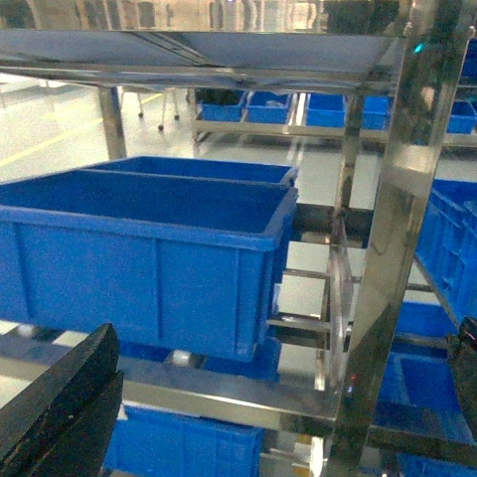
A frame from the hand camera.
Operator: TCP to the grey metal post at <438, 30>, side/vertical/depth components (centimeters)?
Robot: Right by 10.6 cm, up by 6.2 cm and forward by 20.4 cm
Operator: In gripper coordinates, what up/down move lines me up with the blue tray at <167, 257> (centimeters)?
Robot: Down by 18.1 cm
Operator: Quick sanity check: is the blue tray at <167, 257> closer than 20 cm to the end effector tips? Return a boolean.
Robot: False
